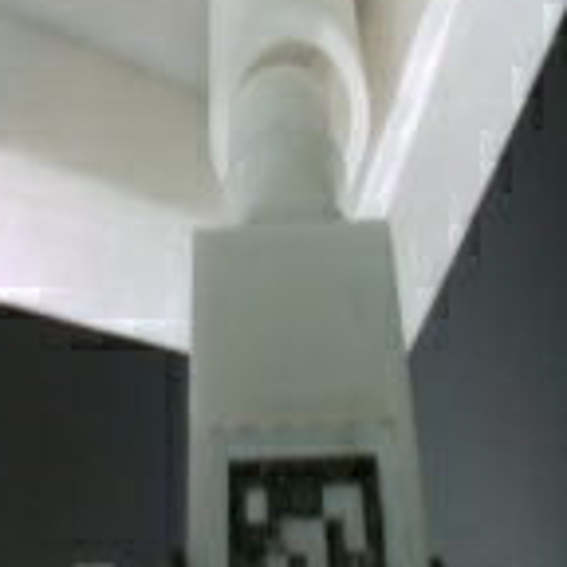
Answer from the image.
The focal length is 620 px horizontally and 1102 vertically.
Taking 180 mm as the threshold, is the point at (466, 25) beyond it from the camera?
Nope

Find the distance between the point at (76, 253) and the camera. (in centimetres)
Around 14.0 cm

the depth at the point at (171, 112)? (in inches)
Around 5.8 in

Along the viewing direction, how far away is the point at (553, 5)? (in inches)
Around 4.7 in

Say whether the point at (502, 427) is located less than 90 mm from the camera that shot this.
Nope

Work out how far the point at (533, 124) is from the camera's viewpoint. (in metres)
Around 0.170 m

